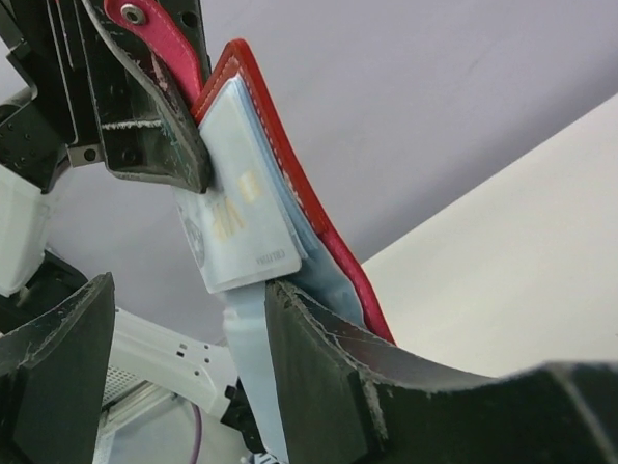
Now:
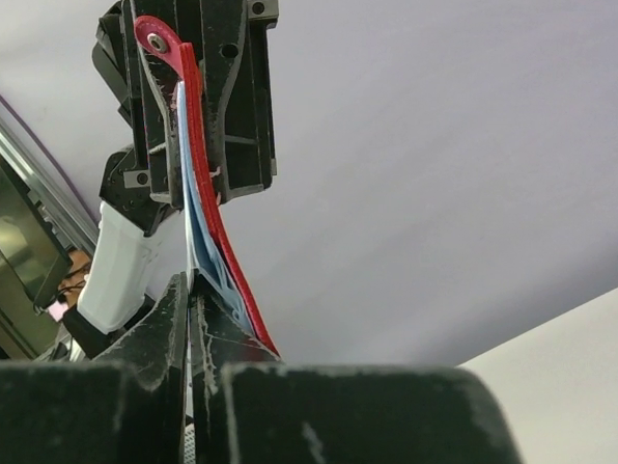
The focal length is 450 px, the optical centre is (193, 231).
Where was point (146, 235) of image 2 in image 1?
[43, 192]
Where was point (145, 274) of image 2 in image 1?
[44, 231]
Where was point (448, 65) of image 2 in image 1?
[323, 0]
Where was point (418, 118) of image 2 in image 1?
[298, 53]
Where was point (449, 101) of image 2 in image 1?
[325, 35]
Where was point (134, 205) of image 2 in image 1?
[26, 161]
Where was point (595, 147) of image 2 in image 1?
[442, 79]
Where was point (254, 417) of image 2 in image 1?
on the gripper
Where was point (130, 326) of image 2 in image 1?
[31, 285]
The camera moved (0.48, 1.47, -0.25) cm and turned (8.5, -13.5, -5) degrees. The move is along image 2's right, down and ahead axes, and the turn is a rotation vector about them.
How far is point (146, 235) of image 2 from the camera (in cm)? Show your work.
Same point in image 1: (43, 192)
Lens distortion: small
Without the rotation = (43, 192) rotated by (-8.5, 13.5, 5) degrees = (155, 252)
Shift in y = 252 - 235 = 17 px
Pixels from centre = 252 - 231 = 21 px
Depth = (focal length * move down - pixels from centre * move ahead) / shift = (450 * 1.47 - 21 * (-0.25)) / 17 = (661.5 - (-5.25)) / 17 = 666.75 / 17 = 39.2 cm
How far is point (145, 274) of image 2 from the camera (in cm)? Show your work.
Same point in image 1: (44, 231)
Lens distortion: small
Without the rotation = (44, 231) rotated by (-8.5, 13.5, 5) degrees = (152, 289)
Shift in y = 289 - 274 = 15 px
Pixels from centre = 289 - 231 = 58 px
Depth = (focal length * move down - pixels from centre * move ahead) / shift = (450 * 1.47 - 58 * (-0.25)) / 15 = (661.5 - (-14.5)) / 15 = 676 / 15 = 45.1 cm
